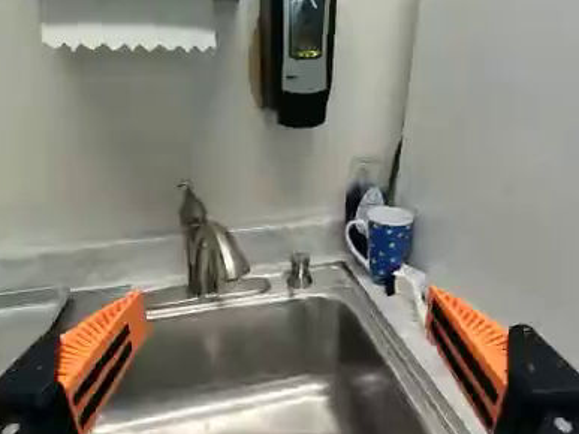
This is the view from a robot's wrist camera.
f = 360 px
Is the spot at (x=78, y=27) more in the foreground than the spot at (x=96, y=394)?
[A] No [B] Yes
-> [A] No
What's the depth to the spot at (x=382, y=313)?
[A] 1639mm [B] 646mm [C] 1029mm
-> [B] 646mm
When you look at this photo, can you tell me which of the two, the spot at (x=279, y=38) or the spot at (x=219, y=412), is positioned farther away from the camera that took it?
[A] the spot at (x=219, y=412) [B] the spot at (x=279, y=38)
-> [A] the spot at (x=219, y=412)
From the camera, how far is the spot at (x=93, y=211)?
[A] 380mm [B] 209mm [C] 692mm [D] 115mm
-> [C] 692mm
distance camera the spot at (x=409, y=72)
[A] 362mm [B] 719mm
-> [B] 719mm
How far is the spot at (x=219, y=412) away from the spot at (x=382, y=313)?
[A] 113mm [B] 203mm [C] 63mm [D] 365mm
-> [D] 365mm
